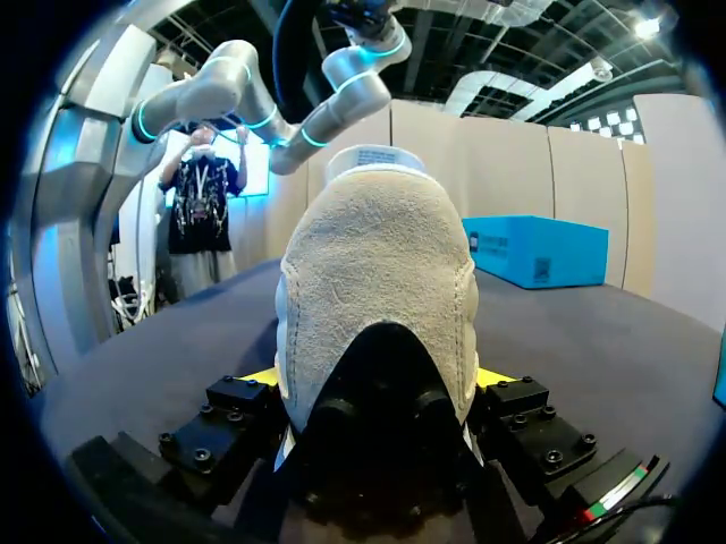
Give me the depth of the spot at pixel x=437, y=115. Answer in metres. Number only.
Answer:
1.568
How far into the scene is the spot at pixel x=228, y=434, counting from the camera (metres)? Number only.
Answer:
0.050
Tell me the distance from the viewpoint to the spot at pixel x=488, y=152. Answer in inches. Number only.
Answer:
63.8
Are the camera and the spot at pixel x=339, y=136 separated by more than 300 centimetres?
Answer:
no
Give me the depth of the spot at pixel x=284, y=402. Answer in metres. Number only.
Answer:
0.076
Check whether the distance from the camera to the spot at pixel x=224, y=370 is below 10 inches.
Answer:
yes
